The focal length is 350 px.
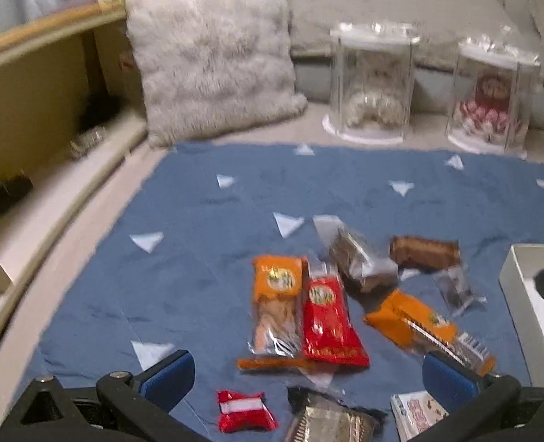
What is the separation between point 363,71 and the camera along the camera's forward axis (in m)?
0.644

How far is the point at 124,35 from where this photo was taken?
0.756m

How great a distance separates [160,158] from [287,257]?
1.177 feet

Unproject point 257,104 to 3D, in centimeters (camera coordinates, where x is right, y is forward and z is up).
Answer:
(-3.3, 69.5, 24.5)

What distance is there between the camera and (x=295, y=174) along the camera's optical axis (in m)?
0.533

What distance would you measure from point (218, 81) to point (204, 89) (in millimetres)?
30

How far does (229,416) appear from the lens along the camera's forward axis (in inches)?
9.31

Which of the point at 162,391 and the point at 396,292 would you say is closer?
the point at 162,391

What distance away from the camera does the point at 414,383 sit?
260 mm

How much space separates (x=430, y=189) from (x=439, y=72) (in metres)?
0.469

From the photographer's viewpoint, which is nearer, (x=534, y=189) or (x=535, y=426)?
(x=535, y=426)

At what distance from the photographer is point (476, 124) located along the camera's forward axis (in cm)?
61.9

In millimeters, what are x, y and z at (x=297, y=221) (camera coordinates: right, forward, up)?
(32, 446, 0)

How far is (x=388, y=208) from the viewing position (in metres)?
0.460

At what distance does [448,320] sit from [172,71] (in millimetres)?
615

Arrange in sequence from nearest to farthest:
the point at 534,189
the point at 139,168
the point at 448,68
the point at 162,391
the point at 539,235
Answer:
the point at 162,391, the point at 539,235, the point at 534,189, the point at 139,168, the point at 448,68

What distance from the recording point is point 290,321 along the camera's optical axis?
0.295 metres
